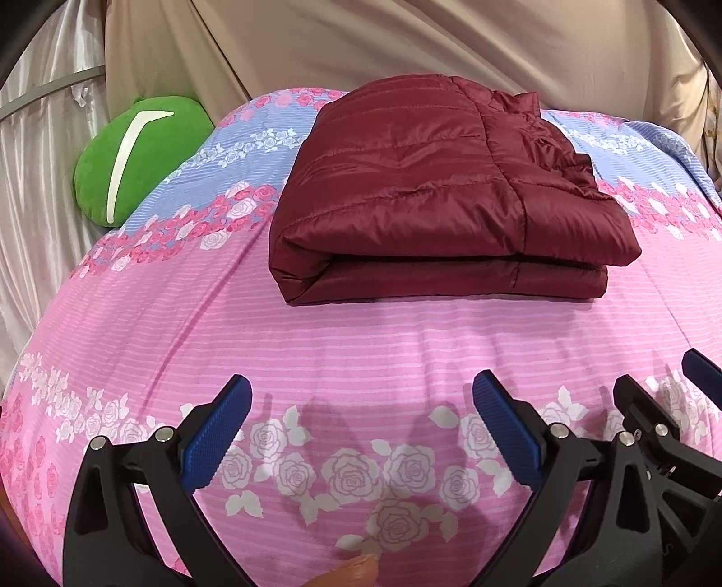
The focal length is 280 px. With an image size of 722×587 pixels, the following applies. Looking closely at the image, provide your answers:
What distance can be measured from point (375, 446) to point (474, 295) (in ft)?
0.349

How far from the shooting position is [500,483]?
88 mm

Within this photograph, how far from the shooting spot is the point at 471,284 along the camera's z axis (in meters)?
0.152

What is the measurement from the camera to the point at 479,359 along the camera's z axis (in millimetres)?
133

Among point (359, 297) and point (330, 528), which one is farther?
point (359, 297)

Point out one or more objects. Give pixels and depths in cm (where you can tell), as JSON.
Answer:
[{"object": "green cushion", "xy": [135, 157]}, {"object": "dark red quilted jacket", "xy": [433, 198], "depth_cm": 13.1}, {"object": "pale curtain", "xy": [35, 135]}, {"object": "pink floral bed cover", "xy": [315, 342], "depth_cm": 15.8}]

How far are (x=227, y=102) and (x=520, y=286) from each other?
2.166 ft

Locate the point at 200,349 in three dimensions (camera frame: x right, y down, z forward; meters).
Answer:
(-0.110, 0.034, 0.166)

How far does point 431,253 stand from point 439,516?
0.125 metres

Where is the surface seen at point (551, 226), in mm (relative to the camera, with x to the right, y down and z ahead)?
(101, -39, 117)

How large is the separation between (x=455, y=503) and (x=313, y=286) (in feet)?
0.462

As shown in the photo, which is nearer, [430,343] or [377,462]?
[377,462]

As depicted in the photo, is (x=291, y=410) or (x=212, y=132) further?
(x=212, y=132)

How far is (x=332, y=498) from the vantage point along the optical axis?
0.319 ft

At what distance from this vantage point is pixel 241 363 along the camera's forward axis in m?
0.155

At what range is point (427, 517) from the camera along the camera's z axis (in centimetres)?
8.5

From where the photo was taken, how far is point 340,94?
43.1 centimetres

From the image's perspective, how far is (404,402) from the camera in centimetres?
12.4
